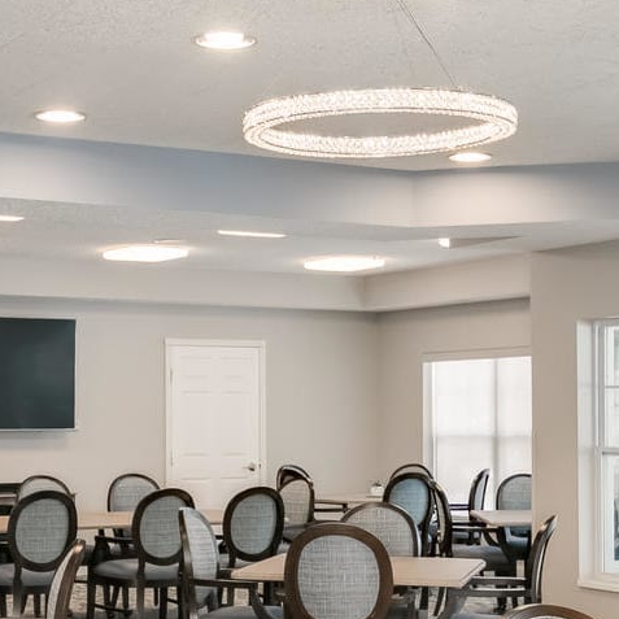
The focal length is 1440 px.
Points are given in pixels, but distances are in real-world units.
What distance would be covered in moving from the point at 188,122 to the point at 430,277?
6.16m

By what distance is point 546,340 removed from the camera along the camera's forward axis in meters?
8.54

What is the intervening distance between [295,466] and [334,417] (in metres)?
0.73

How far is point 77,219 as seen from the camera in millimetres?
7093

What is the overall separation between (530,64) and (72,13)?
1.67 m

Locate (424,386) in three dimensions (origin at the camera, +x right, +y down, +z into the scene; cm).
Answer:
(103, 69, 1292)

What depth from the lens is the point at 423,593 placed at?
6.50 meters

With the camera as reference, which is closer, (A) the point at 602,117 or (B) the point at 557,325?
(A) the point at 602,117

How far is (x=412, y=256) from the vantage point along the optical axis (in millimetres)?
10935

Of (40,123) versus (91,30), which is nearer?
(91,30)

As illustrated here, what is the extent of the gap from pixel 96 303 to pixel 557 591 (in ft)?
16.9

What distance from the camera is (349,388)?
13.4 metres

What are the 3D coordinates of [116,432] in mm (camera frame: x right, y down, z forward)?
(-1640, 1045, 12125)

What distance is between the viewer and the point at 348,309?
12.8 m

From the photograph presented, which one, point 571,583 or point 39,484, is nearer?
point 571,583

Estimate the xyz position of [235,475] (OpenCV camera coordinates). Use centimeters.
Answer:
(-66, 148, 1271)

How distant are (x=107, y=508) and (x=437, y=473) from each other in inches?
126

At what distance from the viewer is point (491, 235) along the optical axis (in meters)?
7.75

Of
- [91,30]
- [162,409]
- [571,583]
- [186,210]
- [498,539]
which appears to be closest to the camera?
[91,30]

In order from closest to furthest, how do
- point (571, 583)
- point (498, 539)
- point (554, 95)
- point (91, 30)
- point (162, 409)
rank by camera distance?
point (91, 30) < point (554, 95) < point (571, 583) < point (498, 539) < point (162, 409)

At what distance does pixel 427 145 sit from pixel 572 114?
1521 millimetres

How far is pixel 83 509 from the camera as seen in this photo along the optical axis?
1180 centimetres

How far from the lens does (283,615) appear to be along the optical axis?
6264mm
